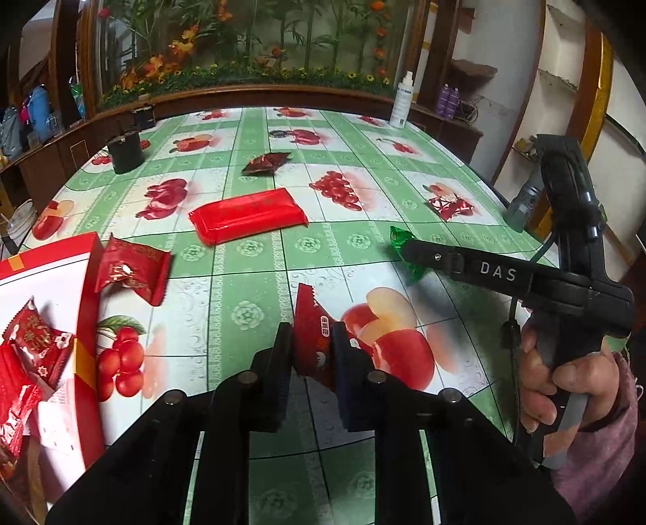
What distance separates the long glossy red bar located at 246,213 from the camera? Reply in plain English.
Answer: I'd say 0.221 m.
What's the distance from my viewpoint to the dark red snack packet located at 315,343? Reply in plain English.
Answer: 0.107 m or so.
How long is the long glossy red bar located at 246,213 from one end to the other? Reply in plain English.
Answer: Roughly 0.101 m at its longest.
